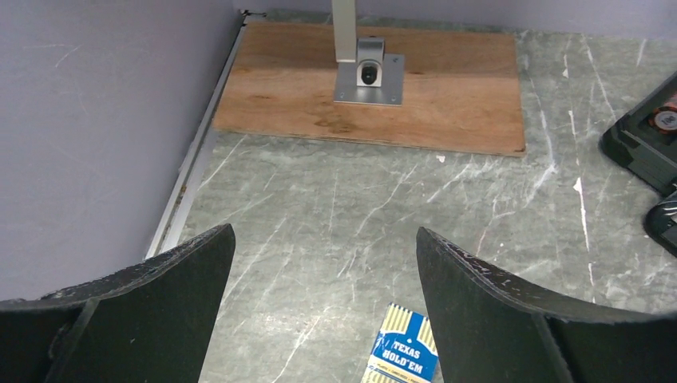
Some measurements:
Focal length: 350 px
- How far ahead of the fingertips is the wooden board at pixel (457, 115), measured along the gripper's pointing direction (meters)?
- 0.315 meters
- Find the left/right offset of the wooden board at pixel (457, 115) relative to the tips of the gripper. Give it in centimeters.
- right 17.2 centimeters
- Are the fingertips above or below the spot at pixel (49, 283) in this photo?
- above
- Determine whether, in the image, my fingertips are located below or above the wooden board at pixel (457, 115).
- below
